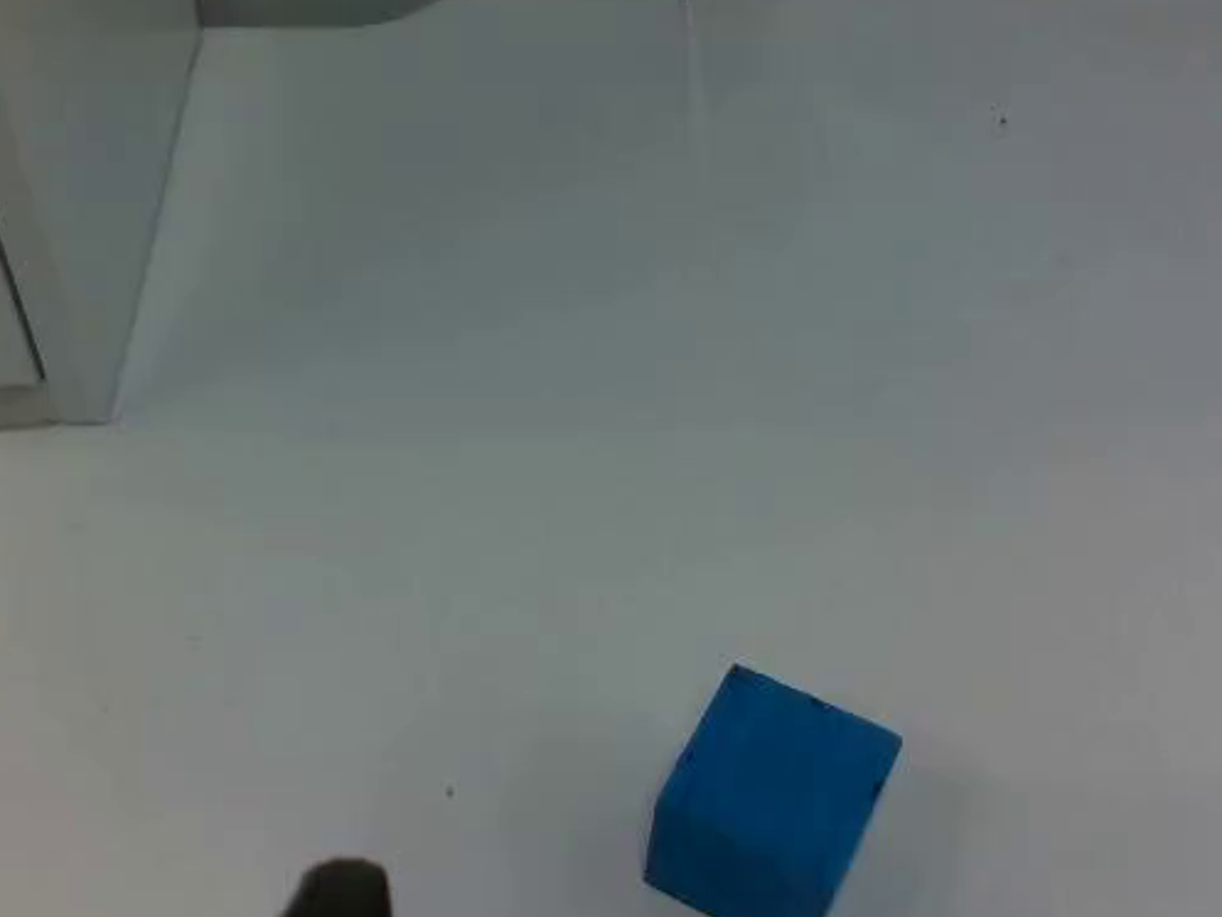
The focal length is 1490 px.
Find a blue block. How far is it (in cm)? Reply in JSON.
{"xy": [780, 775], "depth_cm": 38.8}
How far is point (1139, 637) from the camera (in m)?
0.476
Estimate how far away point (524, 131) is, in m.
0.656
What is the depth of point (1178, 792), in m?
0.441
